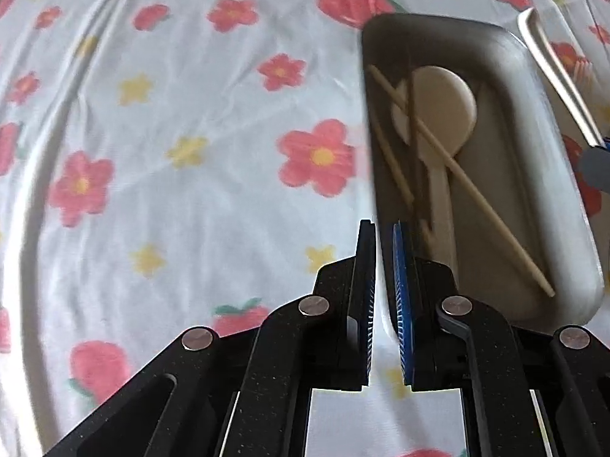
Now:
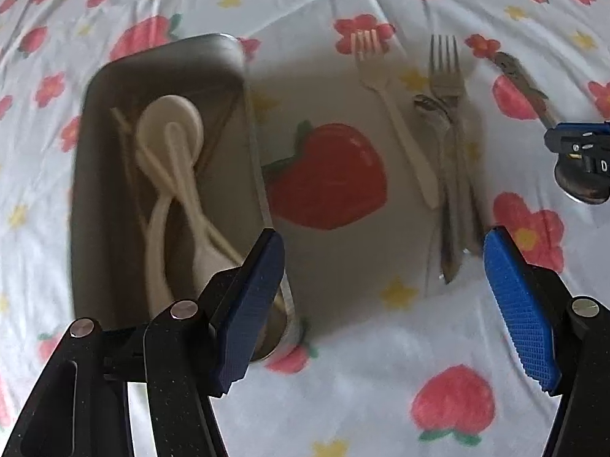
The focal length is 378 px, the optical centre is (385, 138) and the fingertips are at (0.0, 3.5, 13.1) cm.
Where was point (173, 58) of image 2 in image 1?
[440, 32]
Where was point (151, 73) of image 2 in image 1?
[414, 39]
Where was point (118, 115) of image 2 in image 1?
[377, 71]
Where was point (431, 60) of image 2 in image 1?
out of view
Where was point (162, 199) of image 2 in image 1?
[436, 173]
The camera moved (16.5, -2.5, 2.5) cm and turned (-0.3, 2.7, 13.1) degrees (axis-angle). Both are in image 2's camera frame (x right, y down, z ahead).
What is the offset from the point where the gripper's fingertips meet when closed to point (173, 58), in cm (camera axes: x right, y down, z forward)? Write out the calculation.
Same point in image 1: (440, 32)
Lens distortion: too large to triangulate
Depth by eye ≈ 23.6 cm
Right of the camera ≈ -15.1 cm
Down from the camera ≈ -5.7 cm
Offset = (right, down, depth) − fingertips = (-15.1, -5.7, 23.6) − (0.0, 3.5, 13.1) = (-15.1, -9.2, 10.5) cm
If I closed now, would that point be between the fingertips? no
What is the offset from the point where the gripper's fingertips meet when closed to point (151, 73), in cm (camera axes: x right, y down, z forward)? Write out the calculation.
Same point in image 1: (414, 39)
Lens distortion: too large to triangulate
Depth by eye ≈ 23.5 cm
Right of the camera ≈ -17.1 cm
Down from the camera ≈ -4.8 cm
Offset = (right, down, depth) − fingertips = (-17.1, -4.8, 23.5) − (0.0, 3.5, 13.1) = (-17.1, -8.3, 10.4) cm
If I closed now, would that point be between the fingertips? no
